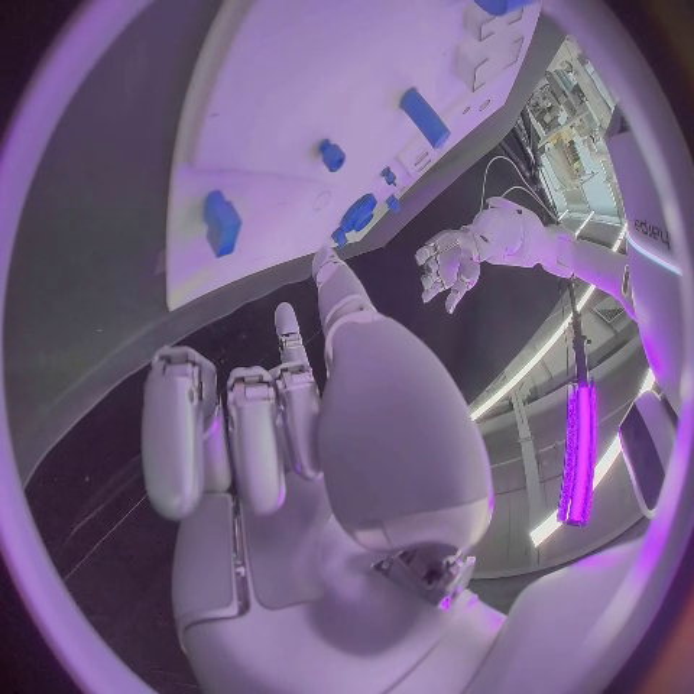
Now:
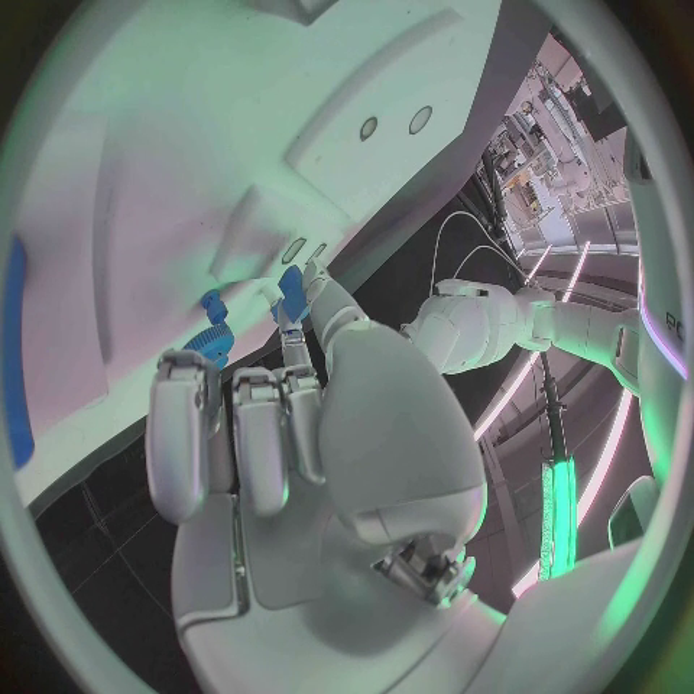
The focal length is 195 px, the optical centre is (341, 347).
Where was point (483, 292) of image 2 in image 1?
[518, 211]
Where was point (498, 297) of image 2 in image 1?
[530, 219]
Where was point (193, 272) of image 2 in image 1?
[390, 151]
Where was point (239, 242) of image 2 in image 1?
[411, 144]
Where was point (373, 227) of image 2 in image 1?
[444, 159]
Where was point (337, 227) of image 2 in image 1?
[434, 153]
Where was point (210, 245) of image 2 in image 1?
[401, 141]
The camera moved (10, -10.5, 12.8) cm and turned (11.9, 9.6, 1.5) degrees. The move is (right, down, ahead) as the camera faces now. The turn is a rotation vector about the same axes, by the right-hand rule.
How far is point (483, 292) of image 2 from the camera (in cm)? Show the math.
Same point in image 1: (518, 211)
Lens distortion: too large to triangulate
Depth by eye ≈ 21.5 cm
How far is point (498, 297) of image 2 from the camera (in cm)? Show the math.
Same point in image 1: (530, 219)
Lens distortion: too large to triangulate
Depth by eye ≈ 22.2 cm
